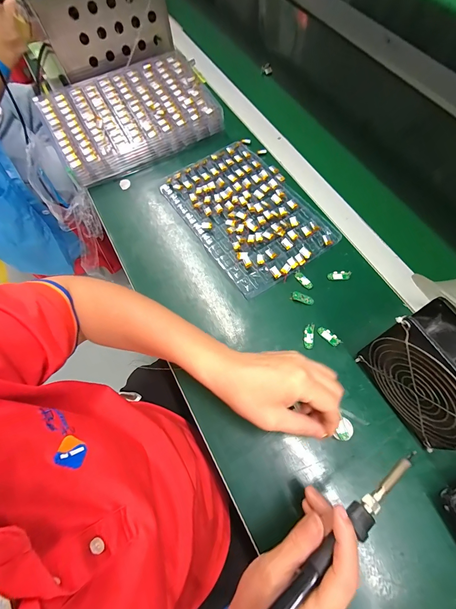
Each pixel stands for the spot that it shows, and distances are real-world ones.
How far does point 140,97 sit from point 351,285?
46.4 centimetres

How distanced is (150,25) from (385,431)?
72.2 cm

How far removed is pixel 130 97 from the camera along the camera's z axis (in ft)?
1.645

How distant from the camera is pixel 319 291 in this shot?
0.376 metres

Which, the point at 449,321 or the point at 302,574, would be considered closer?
the point at 302,574

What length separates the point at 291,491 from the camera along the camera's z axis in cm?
28.0

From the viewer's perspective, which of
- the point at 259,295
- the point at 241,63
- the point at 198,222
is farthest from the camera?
the point at 241,63

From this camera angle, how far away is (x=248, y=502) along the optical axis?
0.282 metres

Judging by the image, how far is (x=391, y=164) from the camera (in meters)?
1.368

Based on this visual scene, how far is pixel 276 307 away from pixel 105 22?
536 millimetres

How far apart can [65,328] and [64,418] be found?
0.279 ft

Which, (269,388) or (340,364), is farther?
(340,364)

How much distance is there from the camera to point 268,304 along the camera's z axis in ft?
1.222

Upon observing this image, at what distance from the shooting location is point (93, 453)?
26.6 centimetres

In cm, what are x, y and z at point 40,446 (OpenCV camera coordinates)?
(-14.9, 11.3, 22.8)

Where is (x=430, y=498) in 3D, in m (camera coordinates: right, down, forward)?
(0.204, 0.195, 0.267)

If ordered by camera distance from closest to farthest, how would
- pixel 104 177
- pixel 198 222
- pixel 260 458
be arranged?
pixel 260 458 < pixel 198 222 < pixel 104 177

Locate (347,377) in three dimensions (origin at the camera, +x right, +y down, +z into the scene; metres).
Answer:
(0.142, 0.087, 0.326)

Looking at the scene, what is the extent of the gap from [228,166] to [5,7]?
593mm

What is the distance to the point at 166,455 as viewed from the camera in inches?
14.18

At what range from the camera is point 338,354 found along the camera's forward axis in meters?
0.338

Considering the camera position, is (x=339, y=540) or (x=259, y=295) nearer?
(x=339, y=540)

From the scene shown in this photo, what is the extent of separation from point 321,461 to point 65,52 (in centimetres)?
73.5
